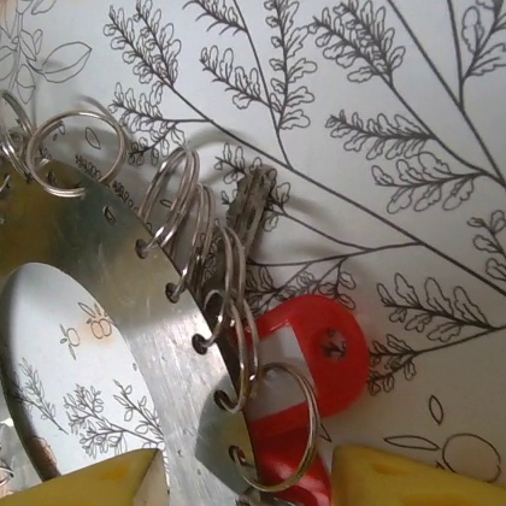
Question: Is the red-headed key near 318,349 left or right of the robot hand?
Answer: right

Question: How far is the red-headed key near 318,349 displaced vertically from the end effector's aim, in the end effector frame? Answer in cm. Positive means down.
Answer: -2.6

